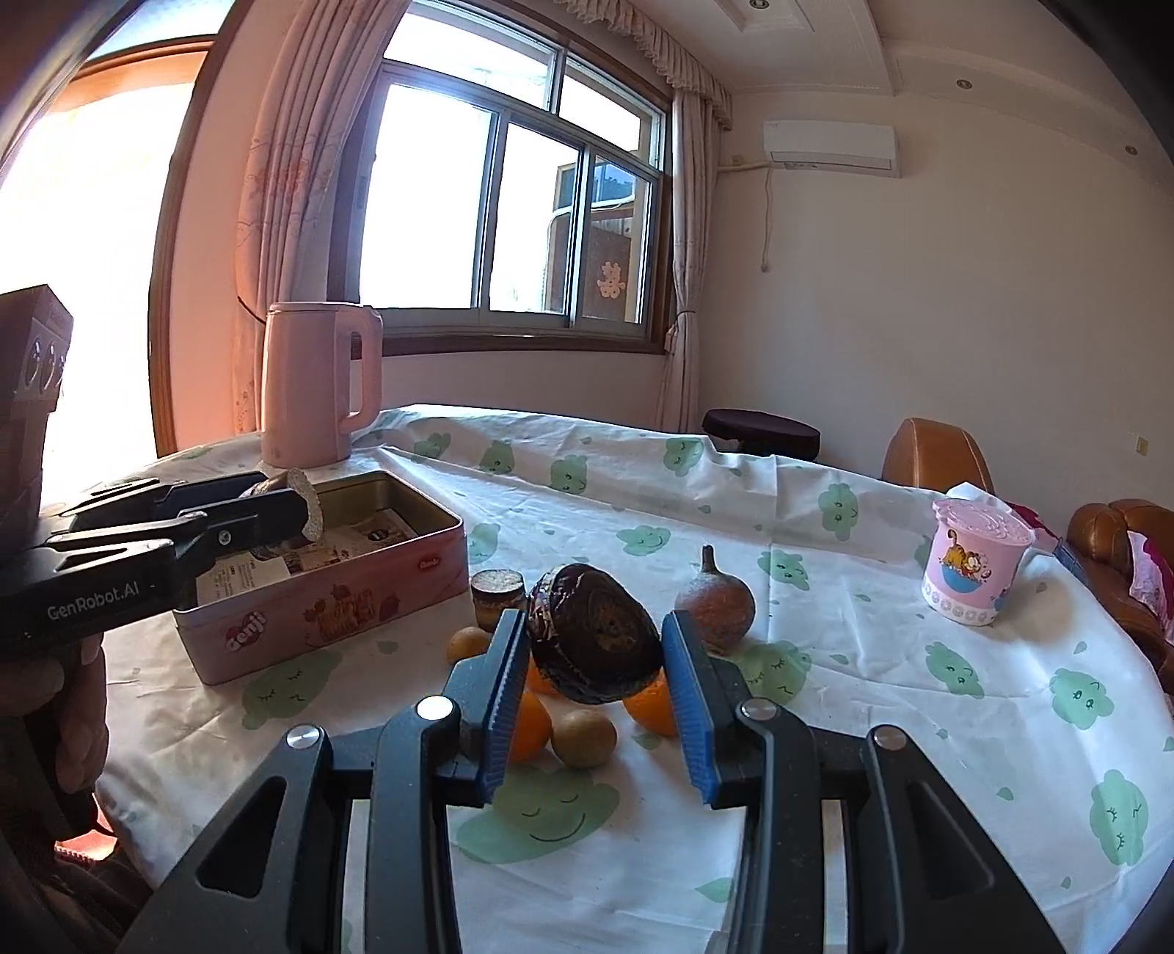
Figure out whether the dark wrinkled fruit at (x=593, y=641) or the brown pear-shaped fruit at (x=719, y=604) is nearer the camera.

The dark wrinkled fruit sits closer.

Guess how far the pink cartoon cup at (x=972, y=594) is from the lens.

The pink cartoon cup at (x=972, y=594) sits about 26.5 centimetres away.

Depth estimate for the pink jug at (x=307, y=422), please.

Roughly 48.8 centimetres from the viewpoint.

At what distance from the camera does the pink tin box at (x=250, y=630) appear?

It's 18.4 centimetres away.

